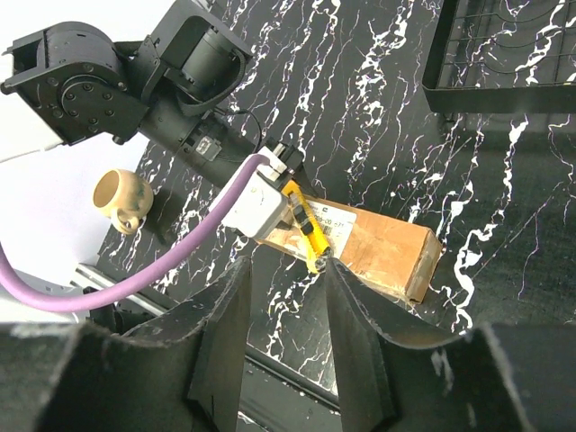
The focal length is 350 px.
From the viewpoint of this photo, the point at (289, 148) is 31.4 centimeters away.
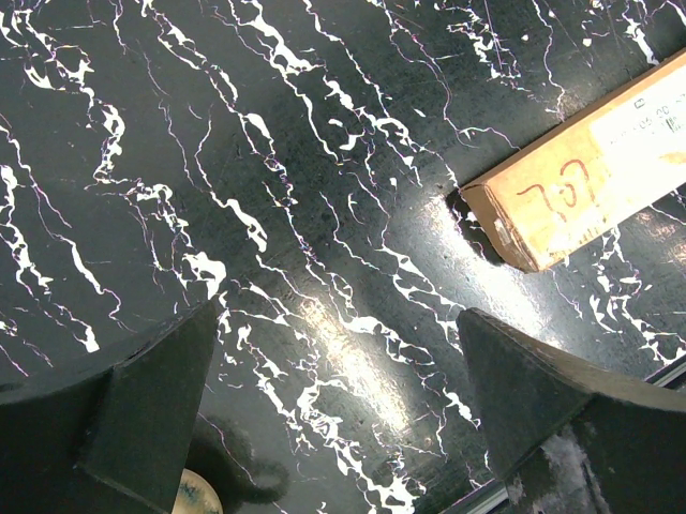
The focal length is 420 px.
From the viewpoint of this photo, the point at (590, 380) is 8.2 centimeters away.
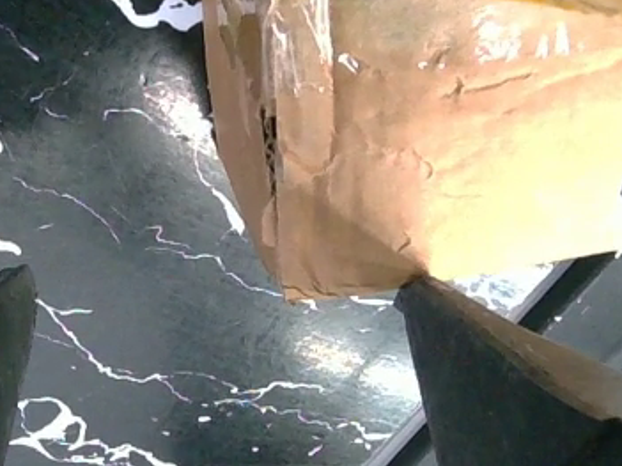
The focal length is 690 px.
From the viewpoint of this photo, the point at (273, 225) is 13.0 centimeters away.
